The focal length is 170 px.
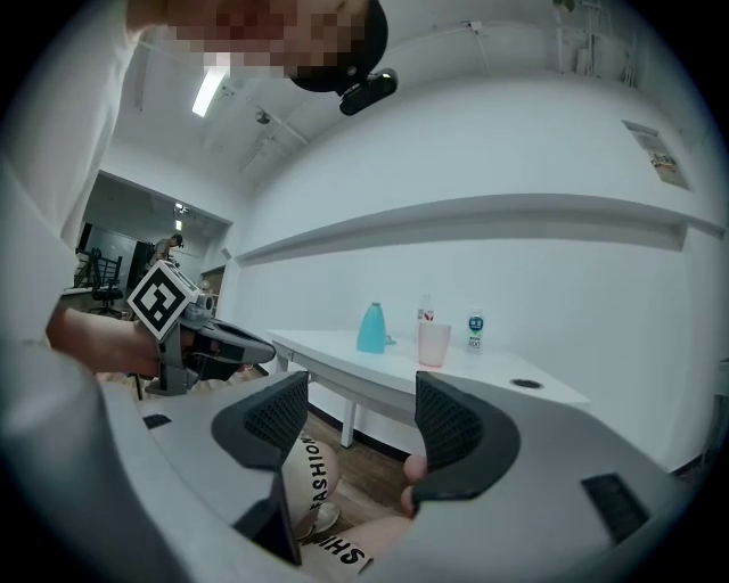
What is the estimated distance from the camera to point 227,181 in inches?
89.25

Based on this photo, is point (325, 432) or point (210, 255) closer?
point (325, 432)

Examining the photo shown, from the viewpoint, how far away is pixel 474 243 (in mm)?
807

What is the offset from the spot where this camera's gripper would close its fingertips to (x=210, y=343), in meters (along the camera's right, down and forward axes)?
(-0.174, 0.014, 0.053)

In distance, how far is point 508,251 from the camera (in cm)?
70.3

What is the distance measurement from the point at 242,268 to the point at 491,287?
3229 millimetres

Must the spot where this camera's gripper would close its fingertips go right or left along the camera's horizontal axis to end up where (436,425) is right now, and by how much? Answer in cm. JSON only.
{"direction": "right", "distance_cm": 4.2}

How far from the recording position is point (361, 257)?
1201mm

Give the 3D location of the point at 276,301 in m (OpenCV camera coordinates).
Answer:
(-0.920, 0.147, 1.714)

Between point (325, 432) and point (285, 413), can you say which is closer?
point (285, 413)

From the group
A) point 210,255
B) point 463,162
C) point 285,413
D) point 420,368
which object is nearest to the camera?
point 285,413

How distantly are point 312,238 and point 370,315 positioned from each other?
1254mm

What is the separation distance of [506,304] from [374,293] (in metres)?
0.737

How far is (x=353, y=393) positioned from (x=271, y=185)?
9.729 ft

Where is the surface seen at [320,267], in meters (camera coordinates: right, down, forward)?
(-0.354, -0.172, 1.419)

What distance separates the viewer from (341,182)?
128.1cm

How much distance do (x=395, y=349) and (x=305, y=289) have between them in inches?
44.28

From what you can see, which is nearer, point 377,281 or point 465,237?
point 465,237

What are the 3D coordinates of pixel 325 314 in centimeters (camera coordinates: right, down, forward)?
(-28.7, 21.0, 128.7)

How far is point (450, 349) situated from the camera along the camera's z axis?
2.109 feet

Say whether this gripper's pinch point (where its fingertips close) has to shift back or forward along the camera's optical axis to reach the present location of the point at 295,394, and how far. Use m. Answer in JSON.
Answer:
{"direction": "back", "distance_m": 0.030}

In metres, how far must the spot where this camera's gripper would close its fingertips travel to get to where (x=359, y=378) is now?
0.258

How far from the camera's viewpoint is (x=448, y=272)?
0.861m

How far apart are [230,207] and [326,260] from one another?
8.247ft

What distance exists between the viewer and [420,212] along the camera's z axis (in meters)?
0.927

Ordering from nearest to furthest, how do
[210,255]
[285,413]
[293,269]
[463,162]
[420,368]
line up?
[285,413] → [420,368] → [463,162] → [293,269] → [210,255]

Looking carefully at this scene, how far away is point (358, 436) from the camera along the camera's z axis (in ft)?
2.974
